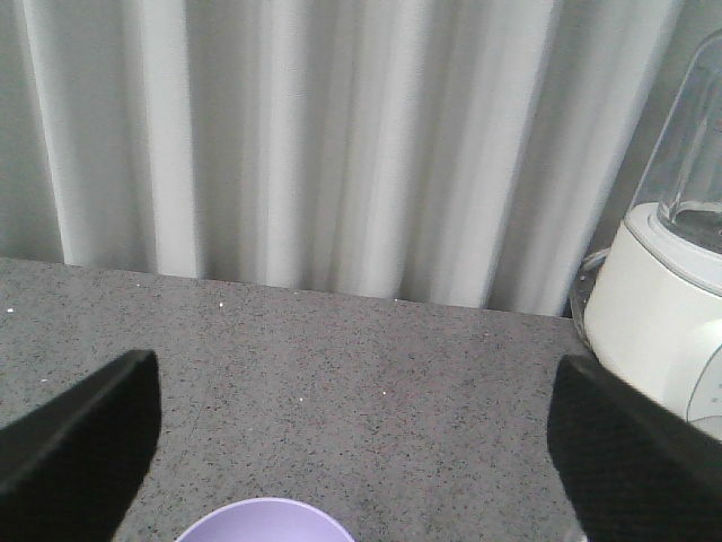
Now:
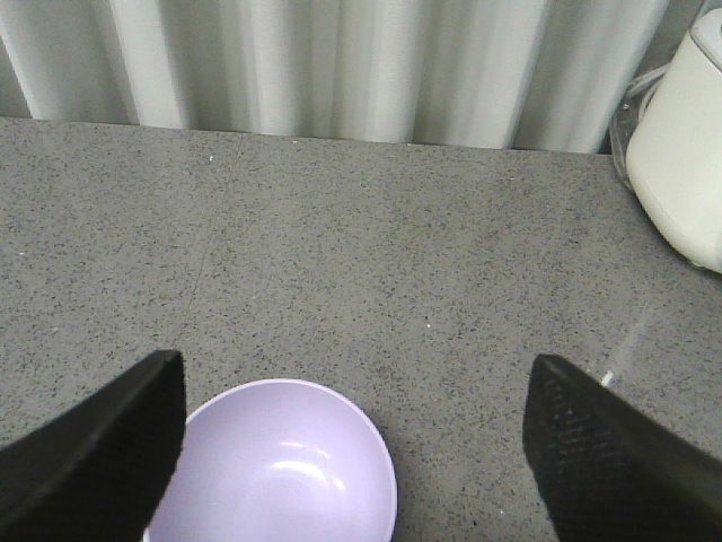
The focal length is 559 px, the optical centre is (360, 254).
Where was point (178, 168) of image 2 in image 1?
[192, 312]
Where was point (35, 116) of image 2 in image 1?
[70, 263]
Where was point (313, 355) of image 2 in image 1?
[301, 485]
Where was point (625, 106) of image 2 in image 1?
[582, 278]
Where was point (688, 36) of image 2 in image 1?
[623, 224]
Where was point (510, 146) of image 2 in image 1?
[485, 306]
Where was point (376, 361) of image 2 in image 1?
[360, 494]
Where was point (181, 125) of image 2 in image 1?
[196, 276]
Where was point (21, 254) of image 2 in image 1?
[44, 381]
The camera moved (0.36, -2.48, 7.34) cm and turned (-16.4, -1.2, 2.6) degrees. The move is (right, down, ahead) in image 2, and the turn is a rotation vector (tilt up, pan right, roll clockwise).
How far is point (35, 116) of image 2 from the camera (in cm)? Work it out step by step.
Match in image 1: (70, 263)
Lens distortion: small
Without the rotation = (70, 263) rotated by (16.4, 1.2, -2.6) degrees = (72, 114)
Disparity in x = 72 − 35 = 37 px
Pixels from centre = 72 − 360 = -288 px
Depth = (focal length × move right − pixels from centre × move ahead) ÷ disparity = (559 × 0.36 − (-288) × 7.34) ÷ 37 = (201.24 − (-2113.92)) ÷ 37 = 2315.16 ÷ 37 = 62.6 cm
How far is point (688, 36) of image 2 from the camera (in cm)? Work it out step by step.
Match in image 1: (623, 224)
Lens distortion: small
Without the rotation = (623, 224) rotated by (16.4, 1.2, -2.6) degrees = (649, 42)
Disparity in x = 649 − 688 = -39 px
Pixels from centre = 649 − 360 = 289 px
Depth = (focal length × move right − pixels from centre × move ahead) ÷ disparity = (559 × 0.36 − 289 × 7.34) ÷ (-39) = (201.24 − 2121.26) ÷ (-39) = -1920.02 ÷ (-39) = 49.2 cm
